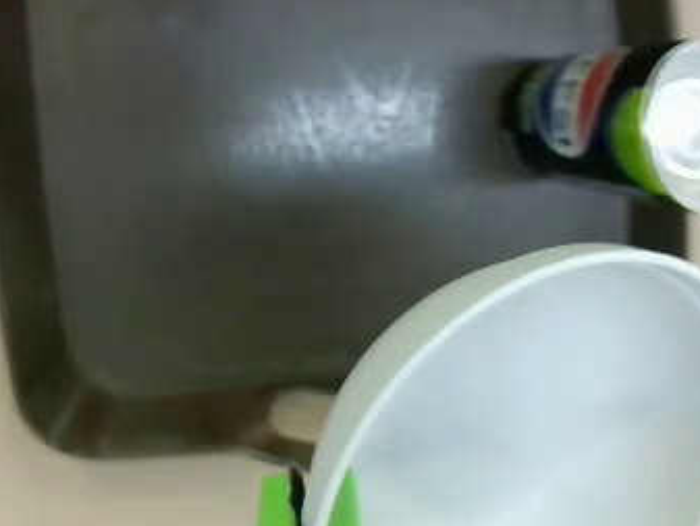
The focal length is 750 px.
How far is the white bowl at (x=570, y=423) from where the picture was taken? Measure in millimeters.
162
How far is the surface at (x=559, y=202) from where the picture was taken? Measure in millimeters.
331
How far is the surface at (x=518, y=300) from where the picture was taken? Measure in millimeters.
147
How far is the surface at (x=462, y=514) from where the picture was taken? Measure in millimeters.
164
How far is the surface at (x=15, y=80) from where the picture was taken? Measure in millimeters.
263
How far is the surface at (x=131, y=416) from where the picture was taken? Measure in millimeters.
306
